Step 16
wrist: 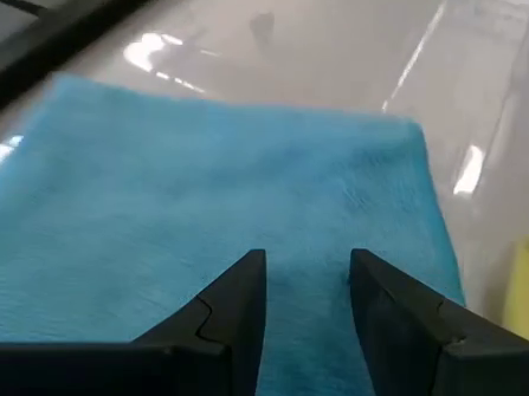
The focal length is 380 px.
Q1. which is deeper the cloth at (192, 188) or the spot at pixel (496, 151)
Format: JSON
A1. {"value": "spot at pixel (496, 151)"}

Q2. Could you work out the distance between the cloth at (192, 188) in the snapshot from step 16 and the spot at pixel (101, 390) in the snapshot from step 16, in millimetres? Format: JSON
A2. {"value_mm": 107}

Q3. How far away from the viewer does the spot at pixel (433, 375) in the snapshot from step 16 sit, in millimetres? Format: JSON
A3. {"value_mm": 61}

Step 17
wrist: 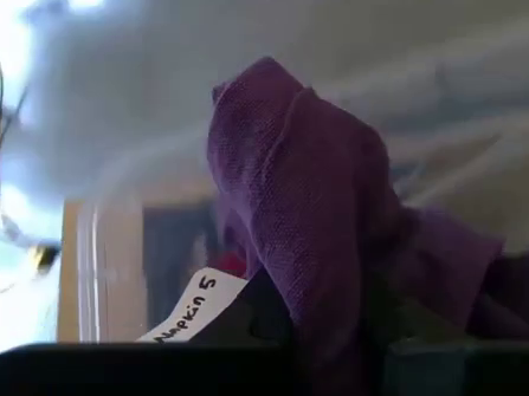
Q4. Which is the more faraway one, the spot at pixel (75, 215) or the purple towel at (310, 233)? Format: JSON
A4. {"value": "spot at pixel (75, 215)"}

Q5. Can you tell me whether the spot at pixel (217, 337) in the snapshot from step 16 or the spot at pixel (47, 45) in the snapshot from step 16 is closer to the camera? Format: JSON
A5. {"value": "spot at pixel (217, 337) in the snapshot from step 16"}

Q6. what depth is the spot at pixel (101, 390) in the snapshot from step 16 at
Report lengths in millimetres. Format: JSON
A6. {"value_mm": 35}

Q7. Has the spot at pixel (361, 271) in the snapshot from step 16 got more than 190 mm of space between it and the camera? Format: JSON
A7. {"value": false}

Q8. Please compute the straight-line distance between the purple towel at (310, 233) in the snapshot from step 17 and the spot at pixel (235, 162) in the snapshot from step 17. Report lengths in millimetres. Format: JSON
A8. {"value_mm": 24}

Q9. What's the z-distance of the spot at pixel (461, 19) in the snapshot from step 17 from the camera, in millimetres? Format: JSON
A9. {"value_mm": 300}

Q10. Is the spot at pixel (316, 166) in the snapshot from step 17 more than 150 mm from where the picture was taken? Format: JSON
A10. {"value": false}

